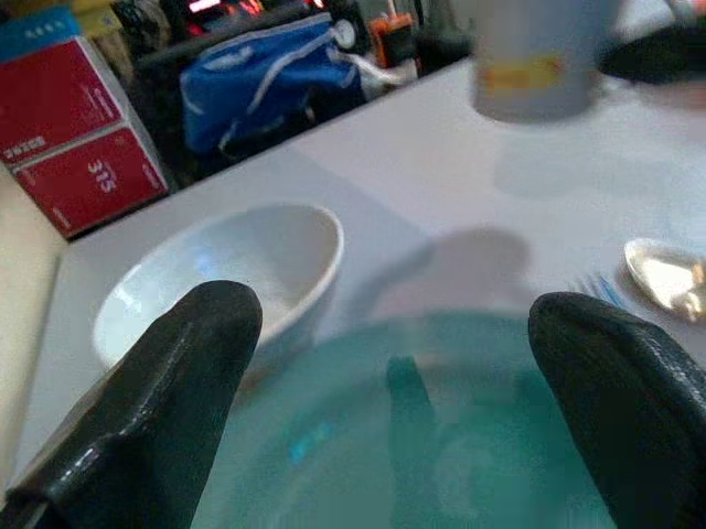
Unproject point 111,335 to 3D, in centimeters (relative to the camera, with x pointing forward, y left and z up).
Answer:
(26.1, 14.4, -4.2)

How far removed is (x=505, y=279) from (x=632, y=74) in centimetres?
14.0

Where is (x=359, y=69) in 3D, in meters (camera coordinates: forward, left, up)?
(0.765, -0.002, 0.333)

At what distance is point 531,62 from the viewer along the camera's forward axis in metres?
0.234

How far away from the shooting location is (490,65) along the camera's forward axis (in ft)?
0.824

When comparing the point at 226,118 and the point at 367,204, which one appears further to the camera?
the point at 226,118

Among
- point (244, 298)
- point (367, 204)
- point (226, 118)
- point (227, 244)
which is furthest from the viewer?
point (226, 118)

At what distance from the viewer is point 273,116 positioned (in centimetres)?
74.3

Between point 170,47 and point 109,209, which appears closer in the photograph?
point 109,209

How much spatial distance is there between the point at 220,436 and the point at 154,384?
0.091ft

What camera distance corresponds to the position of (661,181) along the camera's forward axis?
1.129 ft

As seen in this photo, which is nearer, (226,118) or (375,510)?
(375,510)

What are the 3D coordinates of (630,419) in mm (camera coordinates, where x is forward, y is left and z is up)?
(68, -42, -24)

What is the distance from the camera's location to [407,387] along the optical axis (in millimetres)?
228

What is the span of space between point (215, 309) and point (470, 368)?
0.168 meters

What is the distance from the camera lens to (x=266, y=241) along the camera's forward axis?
33.4cm

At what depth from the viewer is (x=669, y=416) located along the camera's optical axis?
6.1 centimetres

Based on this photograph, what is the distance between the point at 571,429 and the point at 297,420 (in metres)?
0.160

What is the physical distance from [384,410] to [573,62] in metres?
0.202

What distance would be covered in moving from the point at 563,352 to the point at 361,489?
14.3 cm

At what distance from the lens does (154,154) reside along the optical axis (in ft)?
2.392

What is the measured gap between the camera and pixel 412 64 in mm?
796

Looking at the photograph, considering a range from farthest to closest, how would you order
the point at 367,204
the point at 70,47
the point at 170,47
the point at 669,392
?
the point at 170,47, the point at 70,47, the point at 367,204, the point at 669,392
